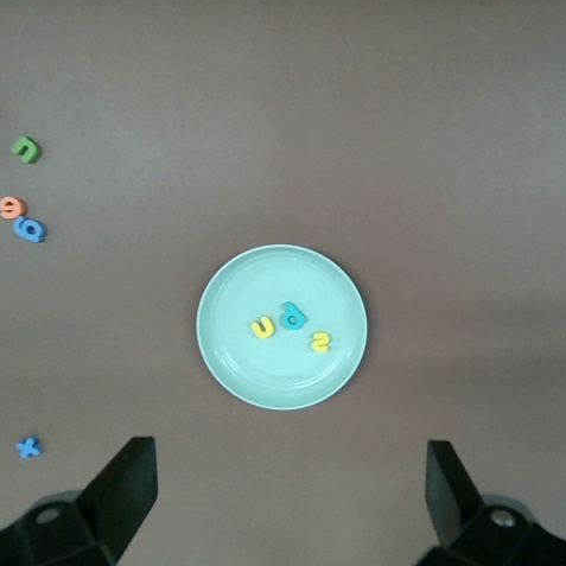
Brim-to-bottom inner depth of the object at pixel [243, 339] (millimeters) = 17mm
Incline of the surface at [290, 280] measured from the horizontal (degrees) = 3°
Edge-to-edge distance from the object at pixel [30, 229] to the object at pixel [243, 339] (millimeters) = 203mm
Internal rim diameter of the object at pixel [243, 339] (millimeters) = 188mm
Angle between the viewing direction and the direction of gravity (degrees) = 11°
